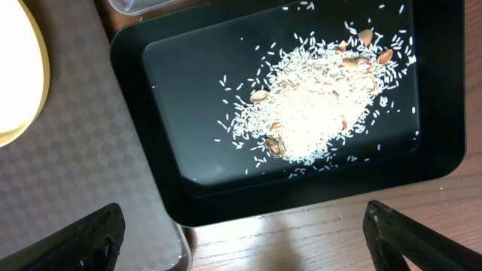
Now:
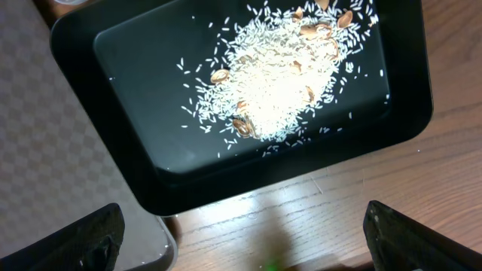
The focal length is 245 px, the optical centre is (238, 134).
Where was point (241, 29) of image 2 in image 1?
[285, 55]
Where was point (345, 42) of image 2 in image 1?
[382, 78]
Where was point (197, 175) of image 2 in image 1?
[222, 189]
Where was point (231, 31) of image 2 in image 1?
[276, 55]
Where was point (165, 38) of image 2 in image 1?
[212, 54]
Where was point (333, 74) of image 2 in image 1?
[367, 107]
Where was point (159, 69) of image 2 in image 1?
[201, 83]
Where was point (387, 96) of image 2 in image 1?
[416, 133]
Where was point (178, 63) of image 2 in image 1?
[221, 80]
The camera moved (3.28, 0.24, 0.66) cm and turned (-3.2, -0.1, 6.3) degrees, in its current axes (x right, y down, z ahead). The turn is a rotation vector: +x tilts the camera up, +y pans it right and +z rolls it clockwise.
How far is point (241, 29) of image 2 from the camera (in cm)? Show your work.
Same point in image 1: (285, 55)
Lens distortion: small
Without the rotation = (285, 55) rotated by (3.2, 0.1, -6.3) degrees = (277, 35)
Parallax in x = 277 − 241 = 36 px
Pixels from centre = 277 − 238 = 39 px
Depth = (focal length × move right − pixels from centre × move ahead) / parallax = (245 × 3.28 − 39 × 0.66) / 36 = (803.6 − 25.74) / 36 = 777.86 / 36 = 21.6 cm
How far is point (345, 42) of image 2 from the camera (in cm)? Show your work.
Same point in image 1: (382, 78)
Lens distortion: small
Without the rotation = (382, 78) rotated by (3.2, 0.1, -6.3) degrees = (377, 47)
Parallax in x = 377 − 345 = 32 px
Pixels from centre = 377 − 238 = 139 px
Depth = (focal length × move right − pixels from centre × move ahead) / parallax = (245 × 3.28 − 139 × 0.66) / 32 = (803.6 − 91.74) / 32 = 711.86 / 32 = 22.2 cm
